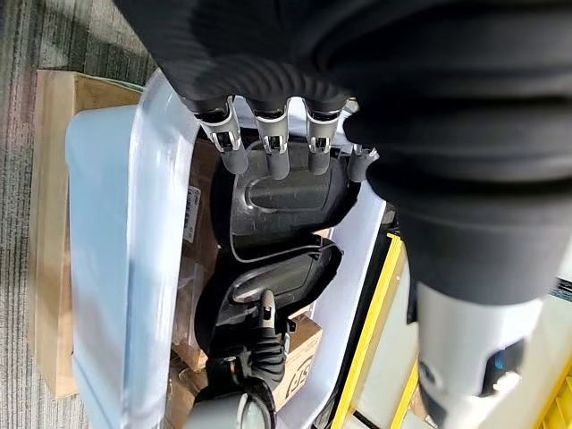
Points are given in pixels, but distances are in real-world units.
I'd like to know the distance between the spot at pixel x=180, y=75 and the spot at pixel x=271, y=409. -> around 28.2 centimetres
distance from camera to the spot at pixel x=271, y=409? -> around 26.6 centimetres
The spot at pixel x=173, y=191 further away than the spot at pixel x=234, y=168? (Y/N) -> Y
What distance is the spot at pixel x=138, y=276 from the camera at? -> around 21.5 centimetres
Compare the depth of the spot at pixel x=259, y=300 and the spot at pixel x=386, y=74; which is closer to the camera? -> the spot at pixel x=386, y=74
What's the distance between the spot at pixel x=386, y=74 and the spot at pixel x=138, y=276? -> around 22.1 centimetres
